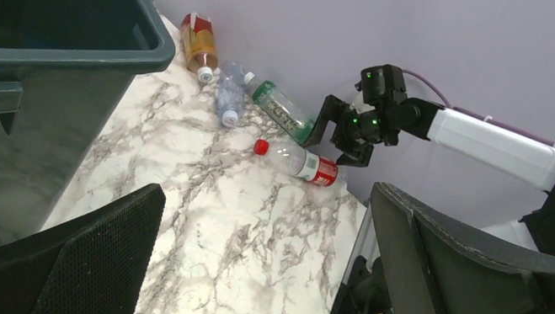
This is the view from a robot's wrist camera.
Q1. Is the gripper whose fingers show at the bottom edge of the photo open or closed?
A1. Open

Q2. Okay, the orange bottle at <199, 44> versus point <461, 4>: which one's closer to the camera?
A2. Point <461, 4>.

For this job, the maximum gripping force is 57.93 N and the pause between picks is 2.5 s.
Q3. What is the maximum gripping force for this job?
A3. The maximum gripping force is 57.93 N.

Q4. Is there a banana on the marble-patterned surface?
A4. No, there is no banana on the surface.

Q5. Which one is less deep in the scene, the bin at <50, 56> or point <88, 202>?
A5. The bin at <50, 56>.

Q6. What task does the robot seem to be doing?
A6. Picking up plastic bottles

